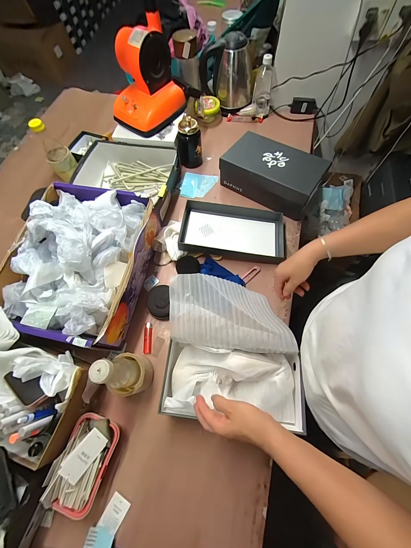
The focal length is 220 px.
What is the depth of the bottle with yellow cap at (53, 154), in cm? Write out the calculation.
Endpoints: (32, 118), (71, 178)
True span ≈ 24.5 cm
Apparent span = √((71 - 32)² + (178 - 118)²) = 72 px
Depth = focal length · true span / apparent span = 220 · 24.5 / 72 = 74.9 cm
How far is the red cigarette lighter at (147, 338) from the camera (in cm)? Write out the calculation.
Endpoints: (148, 322), (147, 355)
True span ≈ 8.9 cm
Apparent span = √((148 - 147)² + (355 - 322)²) = 33 px
Depth = focal length · true span / apparent span = 220 · 8.9 / 33 = 59.3 cm
